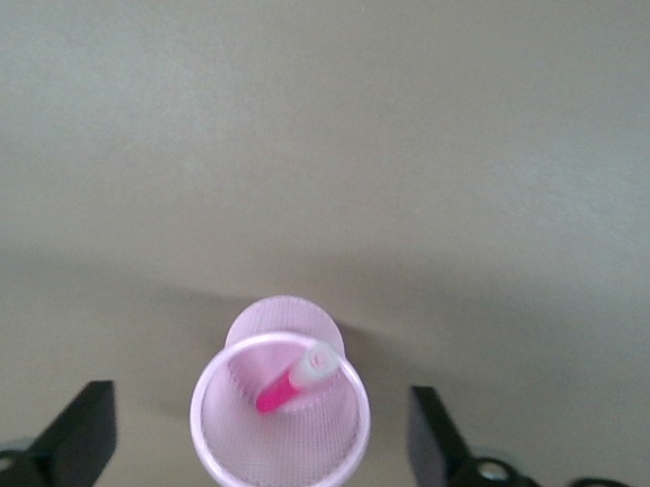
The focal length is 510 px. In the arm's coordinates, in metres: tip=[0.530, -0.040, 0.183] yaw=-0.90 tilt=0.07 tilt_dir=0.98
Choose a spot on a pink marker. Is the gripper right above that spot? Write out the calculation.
Pink marker: pixel (293, 383)
Spot straight below the gripper: (277, 346)
Gap right in the picture ≈ 0.007 m
Gap up in the picture ≈ -0.022 m
Picture right, in the arm's axes = (cos(yaw), sin(yaw)) = (cos(-0.90), sin(-0.90)) = (0.622, -0.783)
Picture up, in the arm's axes = (-sin(yaw), cos(yaw)) = (0.783, 0.622)
Move = gap right · picture right + gap up · picture up = 0.007 · (0.622, -0.783) + (-0.022) · (0.783, 0.622) = (-0.013, -0.019) m
Goal = tip + move = (0.530, -0.040) + (-0.013, -0.019) = (0.517, -0.059) m
Length of the move = √((-0.013)² + (-0.019)²) = 0.023 m
Lined up (within 0.02 m)? 0.023 ≥ 0.02, so no
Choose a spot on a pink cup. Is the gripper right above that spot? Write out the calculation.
Pink cup: pixel (222, 443)
Spot straight below the gripper: (277, 346)
Gap right in the picture ≈ -0.033 m
Gap up in the picture ≈ -0.059 m
Picture right, in the arm's axes = (cos(yaw), sin(yaw)) = (cos(-0.90), sin(-0.90)) = (0.622, -0.783)
Picture up, in the arm's axes = (-sin(yaw), cos(yaw)) = (0.783, 0.622)
Move = gap right · picture right + gap up · picture up = -0.033 · (0.622, -0.783) + (-0.059) · (0.783, 0.622) = (-0.067, -0.011) m
Goal = tip + move = (0.530, -0.040) + (-0.067, -0.011) = (0.463, -0.051) m
Length of the move = √((-0.067)² + (-0.011)²) = 0.068 m
Lined up (within 0.02 m)? 0.068 ≥ 0.02, so no
